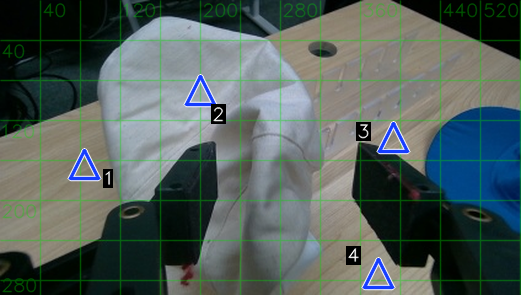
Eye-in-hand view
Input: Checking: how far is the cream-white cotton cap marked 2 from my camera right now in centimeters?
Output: 25.2 cm
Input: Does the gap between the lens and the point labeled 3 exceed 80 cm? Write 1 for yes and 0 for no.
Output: 0
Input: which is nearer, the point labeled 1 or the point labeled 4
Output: The point labeled 4
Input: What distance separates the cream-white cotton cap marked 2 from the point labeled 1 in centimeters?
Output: 19.9 cm
